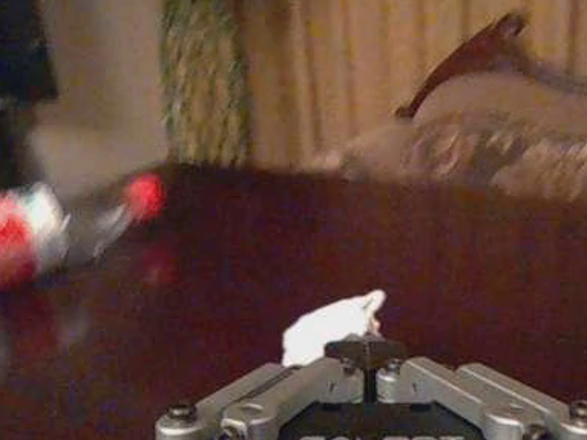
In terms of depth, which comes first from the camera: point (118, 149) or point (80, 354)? point (80, 354)
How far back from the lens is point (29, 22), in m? 2.10 metres
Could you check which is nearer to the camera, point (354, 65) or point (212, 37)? point (212, 37)
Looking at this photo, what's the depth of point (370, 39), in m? 2.35 metres
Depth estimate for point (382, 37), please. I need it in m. 2.33 metres
